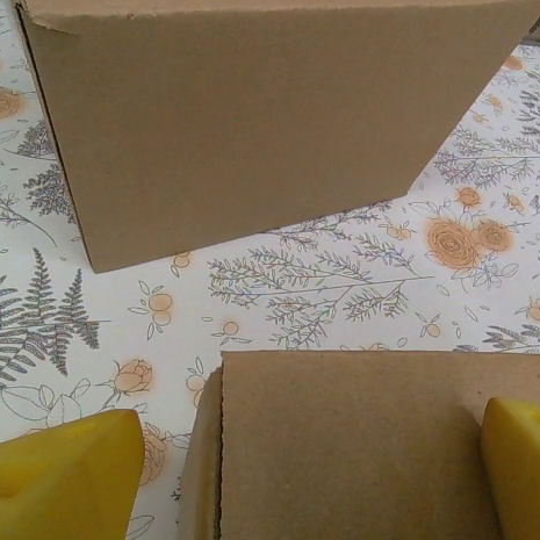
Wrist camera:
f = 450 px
- I need to line up with the cardboard box at pixel <346, 446>. How far sideways? Reply in plain English.
- For the cardboard box at pixel <346, 446>: 0.7 centimeters to the right.
- How far into the scene is the cardboard box at pixel <346, 446>, counting from the camera? Tell me briefly.
- Somewhere near 8.7 centimeters.
